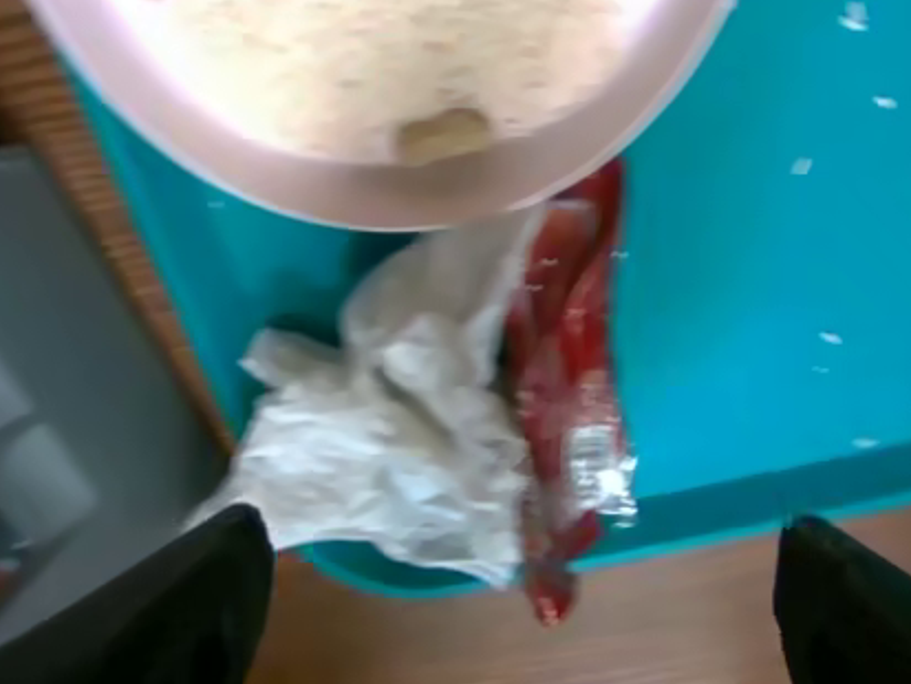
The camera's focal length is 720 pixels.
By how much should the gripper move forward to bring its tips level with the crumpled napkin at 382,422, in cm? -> 10.3 cm from the fingertips.
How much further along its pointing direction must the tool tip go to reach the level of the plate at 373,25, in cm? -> It's 13.5 cm.
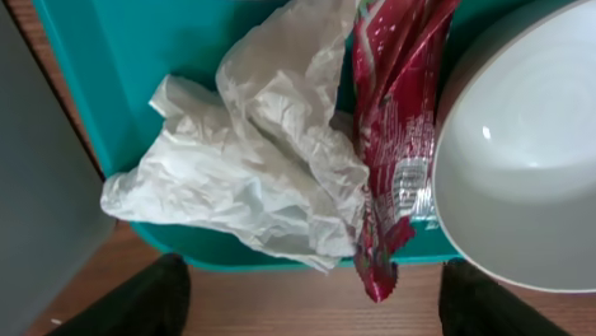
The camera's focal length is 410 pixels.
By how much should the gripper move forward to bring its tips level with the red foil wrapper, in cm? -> 8.4 cm from the fingertips.
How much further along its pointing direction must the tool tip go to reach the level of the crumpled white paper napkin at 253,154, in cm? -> It's 6.8 cm.
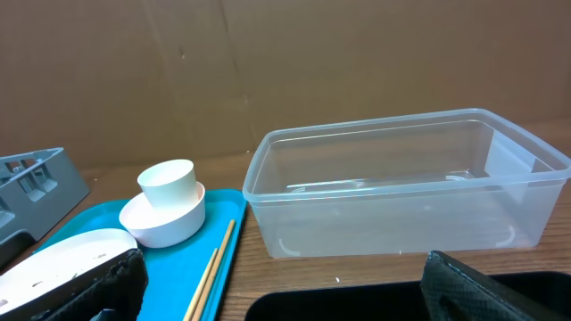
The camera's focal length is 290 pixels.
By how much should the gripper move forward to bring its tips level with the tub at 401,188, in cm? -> 16.2 cm from the fingertips.
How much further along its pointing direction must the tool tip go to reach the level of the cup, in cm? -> It's 25.3 cm.
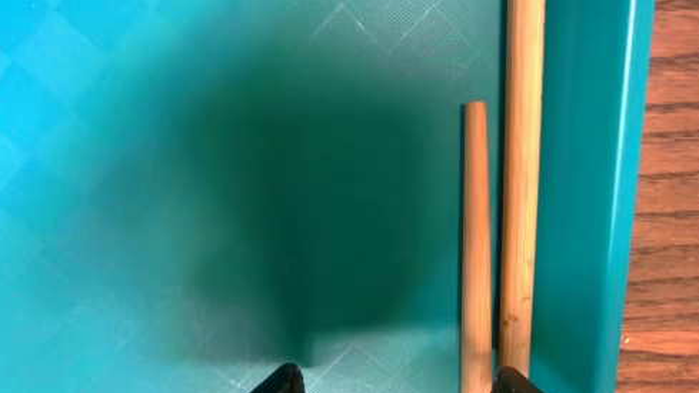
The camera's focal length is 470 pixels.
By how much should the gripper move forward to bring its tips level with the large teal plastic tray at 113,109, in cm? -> 2.3 cm from the fingertips.
